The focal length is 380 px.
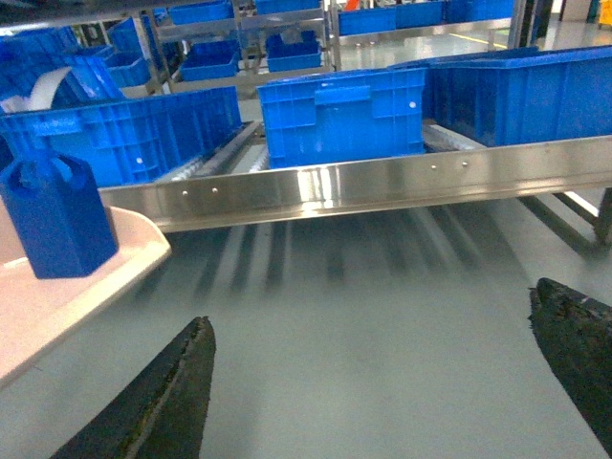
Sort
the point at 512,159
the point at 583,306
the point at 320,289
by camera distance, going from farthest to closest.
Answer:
1. the point at 320,289
2. the point at 512,159
3. the point at 583,306

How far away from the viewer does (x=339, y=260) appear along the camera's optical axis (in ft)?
3.488

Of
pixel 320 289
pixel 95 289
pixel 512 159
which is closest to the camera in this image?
pixel 95 289

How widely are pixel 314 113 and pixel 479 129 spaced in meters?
0.391

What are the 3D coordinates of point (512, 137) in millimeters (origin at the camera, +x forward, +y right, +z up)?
(731, 380, 192)

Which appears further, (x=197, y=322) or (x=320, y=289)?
(x=320, y=289)

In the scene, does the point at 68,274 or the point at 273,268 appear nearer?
the point at 68,274

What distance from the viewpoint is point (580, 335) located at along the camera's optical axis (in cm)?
8.3

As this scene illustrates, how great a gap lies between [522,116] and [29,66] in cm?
130.1

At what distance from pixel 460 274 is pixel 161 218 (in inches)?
28.20

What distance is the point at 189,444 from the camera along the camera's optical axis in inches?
3.32

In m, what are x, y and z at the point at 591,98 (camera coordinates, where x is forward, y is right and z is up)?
(0.715, 0.520, 0.262)

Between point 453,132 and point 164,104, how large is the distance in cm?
71.7

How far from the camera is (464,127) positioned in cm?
96.4

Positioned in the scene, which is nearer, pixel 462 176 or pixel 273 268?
pixel 462 176

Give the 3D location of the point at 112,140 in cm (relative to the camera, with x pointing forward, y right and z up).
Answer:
(73.1, -38.8, 18.7)

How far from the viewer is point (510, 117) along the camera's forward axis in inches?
28.33

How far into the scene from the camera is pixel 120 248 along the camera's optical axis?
31.9 centimetres

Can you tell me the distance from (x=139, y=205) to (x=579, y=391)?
80.6 cm

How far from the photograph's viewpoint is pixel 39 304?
261 mm

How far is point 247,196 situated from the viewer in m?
0.712

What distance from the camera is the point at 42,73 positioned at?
1.193 metres

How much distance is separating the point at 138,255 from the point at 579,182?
810 mm
